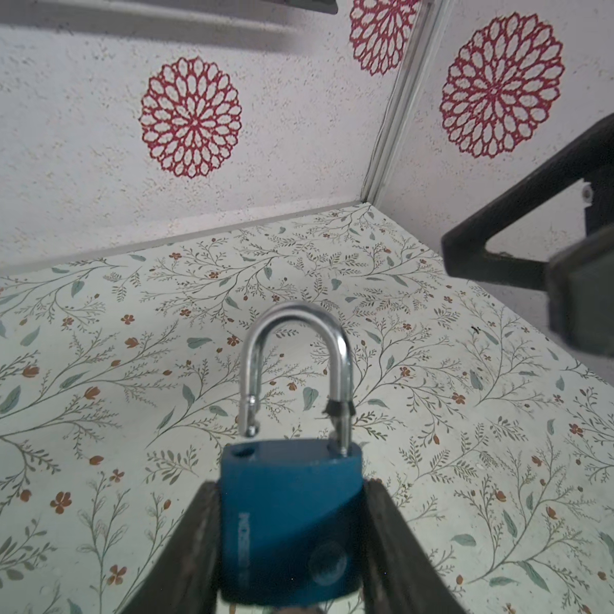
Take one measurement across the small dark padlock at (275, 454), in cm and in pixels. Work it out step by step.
True size: about 3.6 cm
Edges: (222, 454), (361, 454)
Apparent size = 361 - 222 = 139 px
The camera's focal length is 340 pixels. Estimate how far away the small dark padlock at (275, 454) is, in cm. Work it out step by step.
Distance = focal length * true size / apparent size = 340 * 3.6 / 139 = 8.8 cm
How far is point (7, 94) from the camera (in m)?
0.412
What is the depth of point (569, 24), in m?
0.511
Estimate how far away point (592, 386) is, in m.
0.530
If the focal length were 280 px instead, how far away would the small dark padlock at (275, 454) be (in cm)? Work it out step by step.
Distance = focal length * true size / apparent size = 280 * 3.6 / 139 = 7.3 cm
